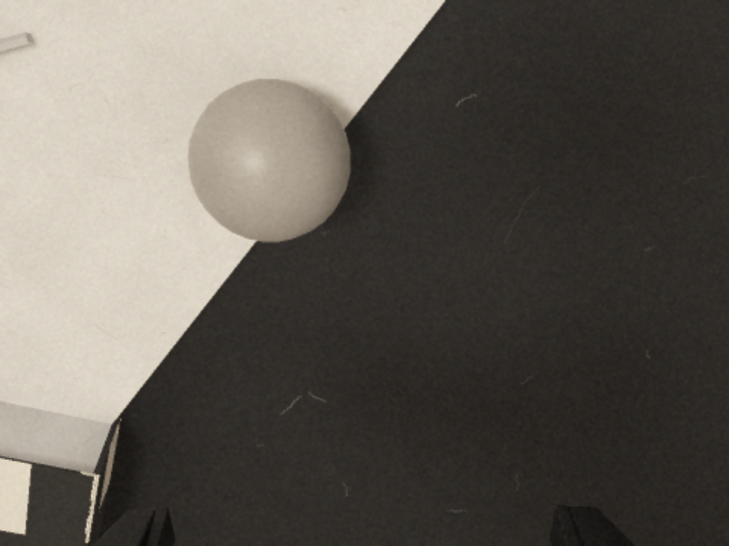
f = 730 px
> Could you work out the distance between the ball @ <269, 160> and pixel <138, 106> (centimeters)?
A string stretched from the ball @ <269, 160> to pixel <138, 106> would measure 5.8 cm.
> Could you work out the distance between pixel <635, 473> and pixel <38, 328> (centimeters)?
A string stretched from pixel <635, 473> to pixel <38, 328> would measure 23.8 cm.
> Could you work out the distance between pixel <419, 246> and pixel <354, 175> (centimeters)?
A string stretched from pixel <419, 246> to pixel <354, 175> would measure 3.3 cm.
